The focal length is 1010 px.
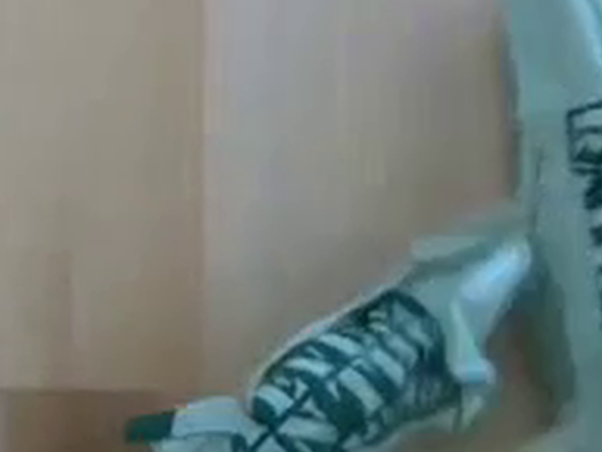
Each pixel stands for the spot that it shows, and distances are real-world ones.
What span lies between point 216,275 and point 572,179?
3.9 centimetres

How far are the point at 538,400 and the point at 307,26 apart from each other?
0.050m

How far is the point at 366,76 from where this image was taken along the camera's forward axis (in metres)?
0.121

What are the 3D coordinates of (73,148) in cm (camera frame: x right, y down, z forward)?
(-2.6, -0.9, 11.5)

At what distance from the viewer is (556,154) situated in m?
0.113

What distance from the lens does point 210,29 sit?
0.120 metres

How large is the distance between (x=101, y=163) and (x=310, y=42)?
28mm

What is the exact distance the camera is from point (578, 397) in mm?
112

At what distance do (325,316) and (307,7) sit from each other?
0.118ft

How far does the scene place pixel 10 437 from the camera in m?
0.107

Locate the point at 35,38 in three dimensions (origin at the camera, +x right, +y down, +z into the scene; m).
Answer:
(-0.031, -0.021, 0.116)

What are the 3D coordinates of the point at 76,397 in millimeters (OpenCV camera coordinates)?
(-25, 19, 109)

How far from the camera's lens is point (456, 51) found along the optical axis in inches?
4.85

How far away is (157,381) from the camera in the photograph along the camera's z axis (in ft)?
0.364

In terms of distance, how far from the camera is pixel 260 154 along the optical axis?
0.386ft

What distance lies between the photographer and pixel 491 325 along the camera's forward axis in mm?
107
